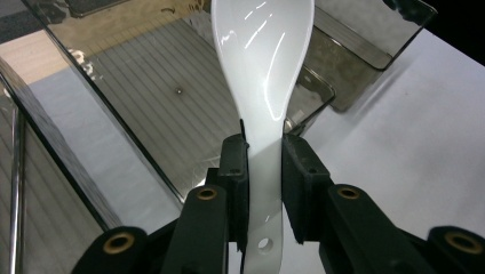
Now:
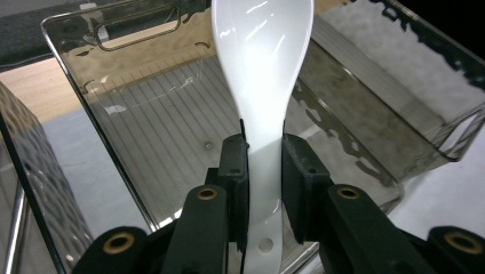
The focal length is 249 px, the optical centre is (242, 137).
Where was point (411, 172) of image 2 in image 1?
[355, 92]
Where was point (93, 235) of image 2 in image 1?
[84, 166]
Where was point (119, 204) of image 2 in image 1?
[104, 142]
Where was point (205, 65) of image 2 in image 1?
[172, 27]
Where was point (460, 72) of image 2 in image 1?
[396, 9]
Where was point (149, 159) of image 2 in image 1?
[127, 105]
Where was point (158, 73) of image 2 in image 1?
[131, 38]
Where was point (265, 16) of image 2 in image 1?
moved
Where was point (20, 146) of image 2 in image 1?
[10, 82]
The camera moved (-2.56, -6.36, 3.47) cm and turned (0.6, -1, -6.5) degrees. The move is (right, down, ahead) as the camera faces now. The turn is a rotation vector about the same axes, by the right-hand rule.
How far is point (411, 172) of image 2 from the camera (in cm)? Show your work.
In image 1: (355, 92)
Lens distortion: small
Corrected for the turn = (355, 92) rotated by (-0.6, 1, 6.5) degrees = (364, 108)
Shift in y = 108 − 172 = -64 px
Pixels from centre = 108 − 137 = -29 px
Depth = (focal length × move down − pixels from centre × move ahead) ÷ shift = (249 × (-6.36) − (-29) × 3.47) ÷ (-64) = (-1583.64 − (-100.63)) ÷ (-64) = -1483.01 ÷ (-64) = 23.2 cm
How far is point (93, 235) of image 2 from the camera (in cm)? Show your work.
In image 1: (84, 166)
Lens distortion: small
Corrected for the turn = (84, 166) rotated by (-0.6, 1, 6.5) degrees = (88, 151)
Shift in y = 151 − 235 = -84 px
Pixels from centre = 151 − 137 = 14 px
Depth = (focal length × move down − pixels from centre × move ahead) ÷ shift = (249 × (-6.36) − 14 × 3.47) ÷ (-84) = (-1583.64 − 48.58) ÷ (-84) = -1632.22 ÷ (-84) = 19.4 cm
